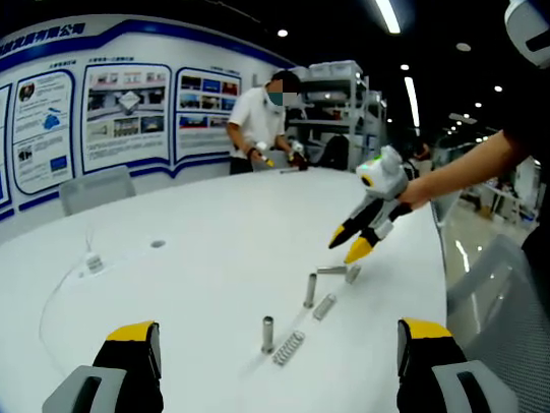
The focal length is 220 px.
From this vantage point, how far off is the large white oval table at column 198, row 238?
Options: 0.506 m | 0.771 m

0.506 m

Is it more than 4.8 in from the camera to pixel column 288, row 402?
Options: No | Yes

Yes

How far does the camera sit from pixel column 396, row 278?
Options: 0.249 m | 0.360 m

0.360 m

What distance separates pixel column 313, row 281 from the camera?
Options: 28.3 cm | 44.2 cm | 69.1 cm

28.3 cm

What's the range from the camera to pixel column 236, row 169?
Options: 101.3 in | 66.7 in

66.7 in

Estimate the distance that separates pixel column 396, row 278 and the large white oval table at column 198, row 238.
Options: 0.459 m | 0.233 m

0.459 m

